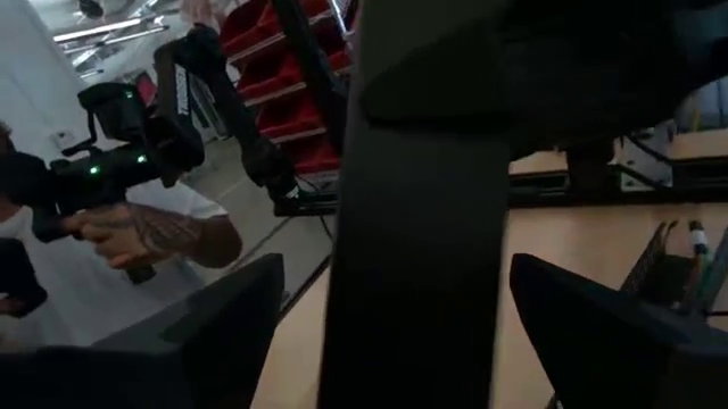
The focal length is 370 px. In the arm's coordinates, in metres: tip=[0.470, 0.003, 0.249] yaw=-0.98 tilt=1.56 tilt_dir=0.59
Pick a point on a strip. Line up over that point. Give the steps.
Strip: at (411, 227)
Where the gripper would land: (403, 269)
Gap right in the image ≈ 0.005 m
Gap up in the image ≈ -0.001 m
Image right, in the arm's axes = (cos(yaw), sin(yaw)) = (cos(-0.98), sin(-0.98)) = (0.557, -0.830)
Image up, in the arm's axes = (-sin(yaw), cos(yaw)) = (0.830, 0.557)
Move = gap right * image right + gap up * image up = 0.005 * (0.557, -0.830) + (-0.001) * (0.830, 0.557) = (0.002, -0.005) m
Goal = tip + move = (0.470, 0.003) + (0.002, -0.005) = (0.472, -0.002) m
Distance to move = sqrt(0.002^2 + (-0.005)^2) = 0.005 m
Lined up before the move (within 0.02 m)? 0.005 < 0.02, so yes
